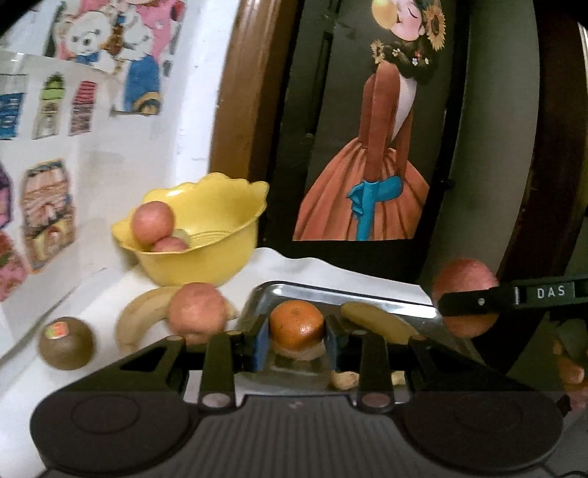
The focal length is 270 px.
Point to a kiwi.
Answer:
(66,342)

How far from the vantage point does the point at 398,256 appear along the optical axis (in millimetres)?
1108

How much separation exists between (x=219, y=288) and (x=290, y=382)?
0.616ft

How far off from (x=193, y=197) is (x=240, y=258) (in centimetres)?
16.2

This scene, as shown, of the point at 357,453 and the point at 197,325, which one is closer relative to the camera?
the point at 357,453

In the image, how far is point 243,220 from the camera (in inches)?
16.10

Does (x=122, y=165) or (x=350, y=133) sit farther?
(x=350, y=133)

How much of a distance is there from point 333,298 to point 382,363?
313mm

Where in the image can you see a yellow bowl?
(206, 239)

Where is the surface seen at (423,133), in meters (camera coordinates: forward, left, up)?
(0.878, -0.482, 0.461)

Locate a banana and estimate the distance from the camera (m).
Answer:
(138, 322), 0.246 m

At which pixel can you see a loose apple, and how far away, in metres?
[197, 311], 0.241 metres

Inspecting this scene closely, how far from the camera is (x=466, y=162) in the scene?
1182mm

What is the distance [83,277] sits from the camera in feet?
0.859

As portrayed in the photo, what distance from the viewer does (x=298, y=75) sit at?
59.9cm

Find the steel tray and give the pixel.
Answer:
(294, 294)

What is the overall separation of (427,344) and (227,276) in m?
0.288

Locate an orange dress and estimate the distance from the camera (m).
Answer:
[334, 199], 0.824 m

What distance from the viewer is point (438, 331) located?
35.0cm

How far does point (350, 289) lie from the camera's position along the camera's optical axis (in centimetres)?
44.1

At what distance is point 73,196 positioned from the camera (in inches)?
8.77

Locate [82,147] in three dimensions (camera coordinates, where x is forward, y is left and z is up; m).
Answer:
(0.217, 0.239, 0.120)

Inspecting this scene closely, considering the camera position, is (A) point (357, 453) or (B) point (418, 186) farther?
(B) point (418, 186)
